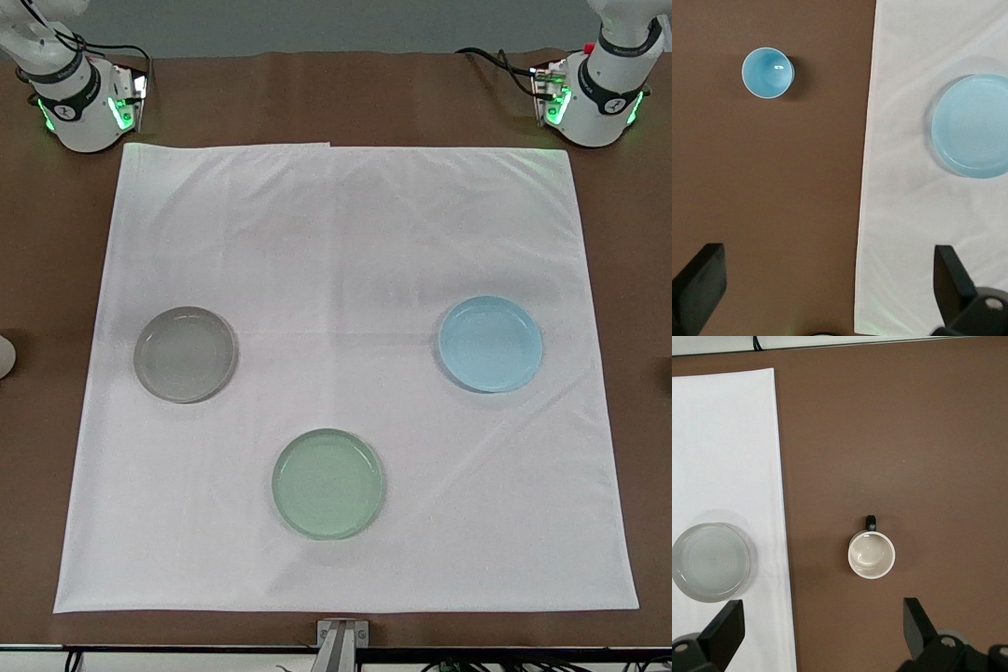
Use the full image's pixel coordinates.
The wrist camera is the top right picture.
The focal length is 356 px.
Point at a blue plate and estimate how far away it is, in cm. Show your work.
Pixel: (985, 126)
Endpoints: (984, 74), (984, 178)
Size in the image = 178 − 74 = 104 px
Real size ≈ 18.3 cm
Distance from the camera = focal length × real size ÷ size in the image = 356 × 18.3 ÷ 104 = 62.6 cm
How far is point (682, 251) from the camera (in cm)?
66.7
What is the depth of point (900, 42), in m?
0.603
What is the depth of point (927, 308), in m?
0.687
